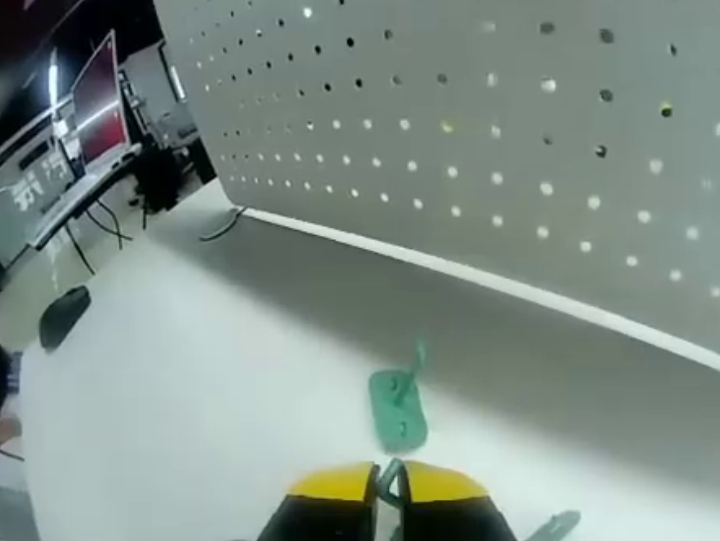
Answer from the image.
depth offset the point at <469, 343> relative to the point at <429, 475>: 90 mm.
depth offset the point at <119, 147> relative to the flat green plastic mounting plate at pixel <398, 408>: 346 mm.
depth offset the point at <204, 362> relative to the point at <432, 109>: 58 mm.
range the flat green plastic mounting plate at pixel <398, 408> to the point at <429, 475>: 67 mm.
